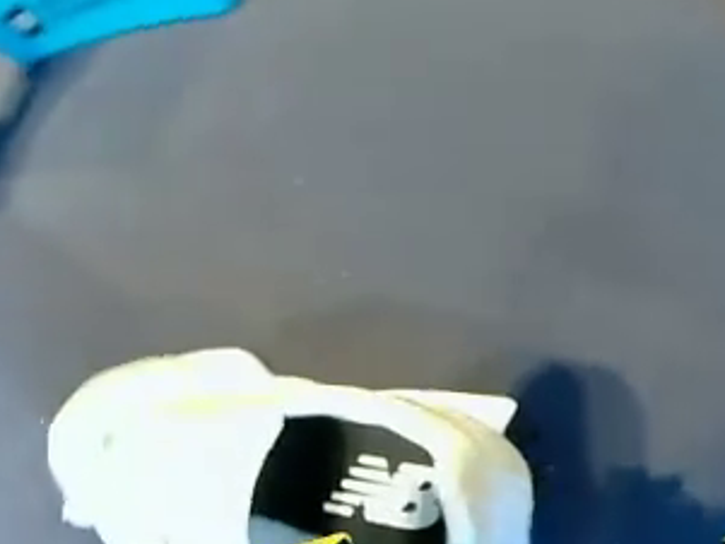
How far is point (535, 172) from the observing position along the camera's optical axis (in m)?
0.268

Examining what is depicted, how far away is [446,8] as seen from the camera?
31.8 cm

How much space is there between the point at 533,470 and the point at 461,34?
0.890ft

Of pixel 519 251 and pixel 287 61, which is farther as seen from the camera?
pixel 287 61

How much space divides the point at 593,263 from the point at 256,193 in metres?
0.206

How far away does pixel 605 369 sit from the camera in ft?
0.754

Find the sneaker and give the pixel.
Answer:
(278, 468)

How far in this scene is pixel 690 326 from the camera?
8.71 inches

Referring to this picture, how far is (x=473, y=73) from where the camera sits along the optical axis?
29.6cm

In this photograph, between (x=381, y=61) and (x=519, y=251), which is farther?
(x=381, y=61)

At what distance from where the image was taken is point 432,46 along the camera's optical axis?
12.23 inches

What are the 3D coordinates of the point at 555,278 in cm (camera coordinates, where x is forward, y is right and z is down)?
(24.9, 9.9, 0.2)

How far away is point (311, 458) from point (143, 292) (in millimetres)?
183

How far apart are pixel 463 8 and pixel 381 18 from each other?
5.6 cm

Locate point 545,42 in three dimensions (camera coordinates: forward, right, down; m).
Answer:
(0.290, 0.104, -0.153)

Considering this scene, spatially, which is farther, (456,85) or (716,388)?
(456,85)

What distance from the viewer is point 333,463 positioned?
0.720 feet

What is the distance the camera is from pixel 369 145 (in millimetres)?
302
